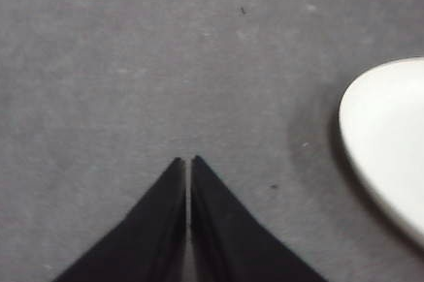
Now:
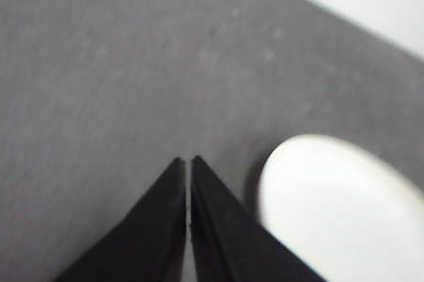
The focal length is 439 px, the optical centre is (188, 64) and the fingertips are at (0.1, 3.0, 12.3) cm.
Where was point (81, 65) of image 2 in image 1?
[124, 93]
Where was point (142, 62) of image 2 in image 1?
[182, 66]
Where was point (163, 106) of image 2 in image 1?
[216, 98]
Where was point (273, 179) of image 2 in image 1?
[350, 123]
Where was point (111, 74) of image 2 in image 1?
[155, 89]
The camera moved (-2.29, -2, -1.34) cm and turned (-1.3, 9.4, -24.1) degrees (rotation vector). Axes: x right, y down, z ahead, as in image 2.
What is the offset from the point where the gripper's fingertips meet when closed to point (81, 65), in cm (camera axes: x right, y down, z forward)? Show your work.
Same point in image 1: (124, 93)
Lens distortion: small
With the camera's turn undone = (124, 93) rotated by (1.3, -9.4, 24.1) degrees = (46, 39)
Parallax in x = 46 − 81 = -35 px
Pixels from centre = 46 − 188 = -142 px
Depth = (focal length × move right − pixels from centre × move ahead) / parallax = (439 × (-2.29) − (-142) × (-1.34)) / (-35) = (-1005.31 − 190.28) / (-35) = -1195.59 / (-35) = 34.2 cm
Right of the camera = (x − centre x) × depth / focal length = (81 − 188) × 34.2 / 439 = -8.3 cm
Down from the camera = (y − centre y) × depth / focal length = (65 − 64) × 34.2 / 439 = 0.1 cm
From the fingertips = (right, down, depth) − fingertips = (-8.3, 0.1, 34.2) − (0.1, 3.0, 12.3) = (-8.4, -2.9, 21.9) cm
Is that point where the fingertips would close? no
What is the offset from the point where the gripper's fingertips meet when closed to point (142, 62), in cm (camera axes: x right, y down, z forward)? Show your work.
Same point in image 1: (182, 66)
Lens distortion: small
With the camera's turn undone = (182, 66) rotated by (1.3, -9.4, 24.1) degrees = (113, 38)
Parallax in x = 113 − 142 = -29 px
Pixels from centre = 113 − 188 = -75 px
Depth = (focal length × move right − pixels from centre × move ahead) / parallax = (439 × (-2.29) − (-75) × (-1.34)) / (-29) = (-1005.31 − 100.5) / (-29) = -1105.81 / (-29) = 38.1 cm
Right of the camera = (x − centre x) × depth / focal length = (142 − 188) × 38.1 / 439 = -4.0 cm
Down from the camera = (y − centre y) × depth / focal length = (62 − 64) × 38.1 / 439 = -0.2 cm
From the fingertips = (right, down, depth) − fingertips = (-4.0, -0.2, 38.1) − (0.1, 3.0, 12.3) = (-4.1, -3.2, 25.8) cm
Is that point where the fingertips would close? no
